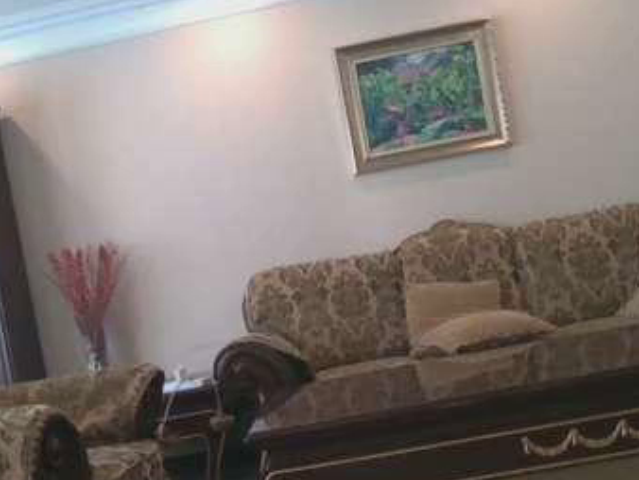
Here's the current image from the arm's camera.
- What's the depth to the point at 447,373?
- 7.0 feet.
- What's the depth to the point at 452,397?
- 5.5 feet.
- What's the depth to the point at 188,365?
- 12.5 feet.
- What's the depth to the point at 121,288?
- 12.6 feet.
